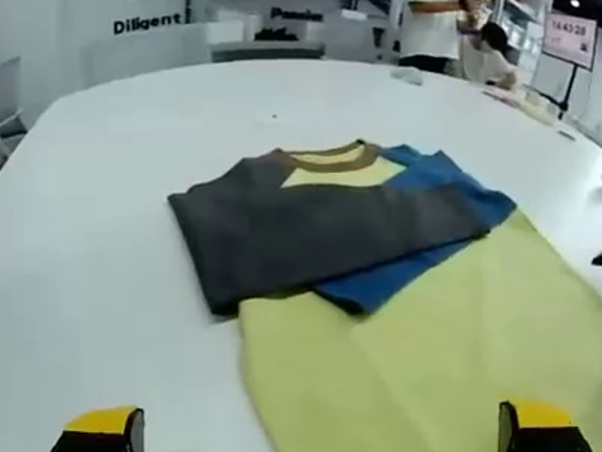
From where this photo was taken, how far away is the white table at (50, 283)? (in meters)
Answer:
0.20 meters
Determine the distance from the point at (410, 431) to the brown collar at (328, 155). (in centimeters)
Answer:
32 centimeters
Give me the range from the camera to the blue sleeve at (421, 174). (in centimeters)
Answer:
37 centimeters
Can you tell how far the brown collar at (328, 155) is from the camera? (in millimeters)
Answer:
387 millimeters
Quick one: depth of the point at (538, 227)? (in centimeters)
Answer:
33 centimeters
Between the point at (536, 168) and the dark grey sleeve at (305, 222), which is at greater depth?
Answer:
the point at (536, 168)
